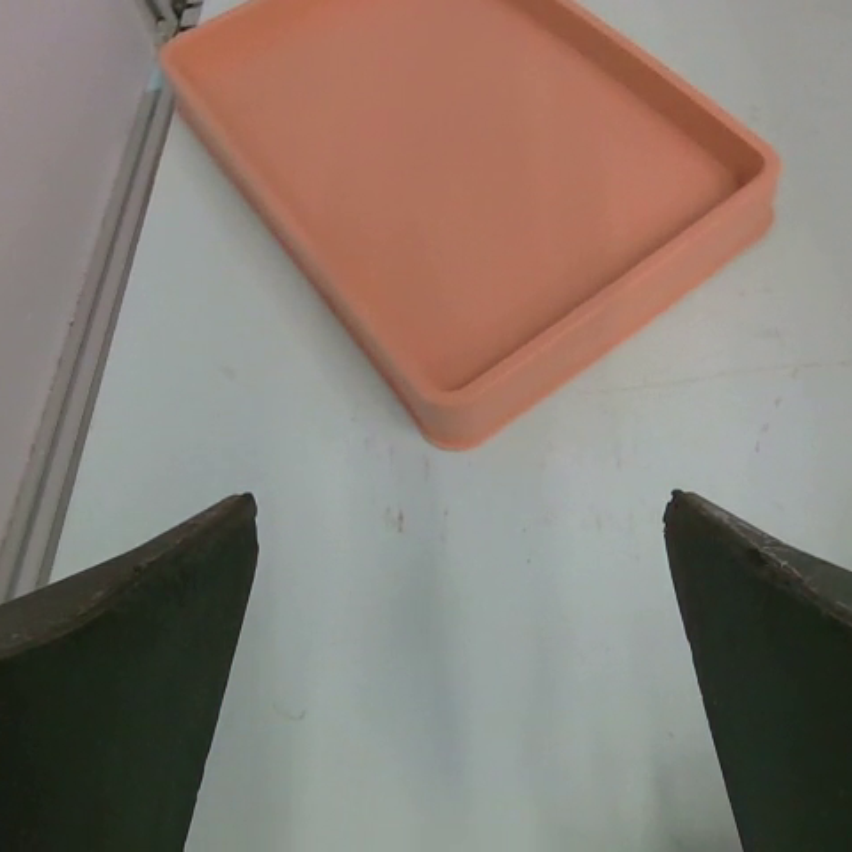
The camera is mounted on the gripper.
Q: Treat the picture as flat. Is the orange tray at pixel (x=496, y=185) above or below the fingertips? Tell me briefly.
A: The orange tray at pixel (x=496, y=185) appears above the fingertips in the picture.
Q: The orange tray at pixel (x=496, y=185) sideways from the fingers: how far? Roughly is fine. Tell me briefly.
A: 18mm to the right, approximately.
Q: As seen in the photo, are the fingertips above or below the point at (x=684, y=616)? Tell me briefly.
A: The fingertips appear above the point at (x=684, y=616) in the photo.
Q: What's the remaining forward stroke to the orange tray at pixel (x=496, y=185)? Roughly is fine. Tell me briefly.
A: 272mm ahead.
